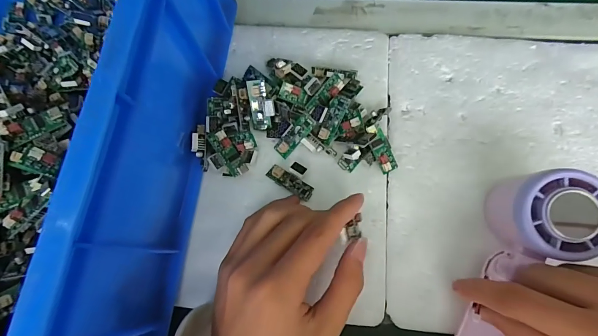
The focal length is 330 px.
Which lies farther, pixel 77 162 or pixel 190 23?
pixel 190 23

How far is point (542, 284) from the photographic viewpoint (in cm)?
19.1

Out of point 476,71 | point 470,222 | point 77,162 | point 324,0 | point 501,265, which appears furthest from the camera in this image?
point 324,0

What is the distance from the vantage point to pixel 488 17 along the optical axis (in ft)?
1.030

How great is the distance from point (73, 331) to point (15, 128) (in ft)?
0.459

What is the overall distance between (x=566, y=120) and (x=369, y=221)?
0.187 meters

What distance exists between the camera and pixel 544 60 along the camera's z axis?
0.944 ft

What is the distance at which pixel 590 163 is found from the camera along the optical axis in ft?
0.858

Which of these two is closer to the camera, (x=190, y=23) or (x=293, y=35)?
(x=190, y=23)

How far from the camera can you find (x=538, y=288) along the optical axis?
192mm

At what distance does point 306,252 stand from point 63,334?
121 millimetres

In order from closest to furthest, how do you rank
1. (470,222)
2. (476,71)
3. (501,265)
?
1. (501,265)
2. (470,222)
3. (476,71)

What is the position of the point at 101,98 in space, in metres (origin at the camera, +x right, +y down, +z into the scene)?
(-0.088, -0.031, 0.145)

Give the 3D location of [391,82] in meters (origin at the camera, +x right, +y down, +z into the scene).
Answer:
(0.083, -0.076, 0.291)

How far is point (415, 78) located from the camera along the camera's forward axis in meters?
0.288

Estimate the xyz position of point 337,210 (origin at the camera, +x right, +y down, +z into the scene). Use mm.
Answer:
(25, 28, 215)

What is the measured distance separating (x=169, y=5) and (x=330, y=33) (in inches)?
5.82

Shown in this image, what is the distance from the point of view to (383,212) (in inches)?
10.25

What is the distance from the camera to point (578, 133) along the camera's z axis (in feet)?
0.880

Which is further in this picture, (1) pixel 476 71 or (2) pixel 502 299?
(1) pixel 476 71

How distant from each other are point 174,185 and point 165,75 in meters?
0.078

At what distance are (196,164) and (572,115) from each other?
0.314 meters

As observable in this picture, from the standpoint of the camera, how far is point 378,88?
0.285 m
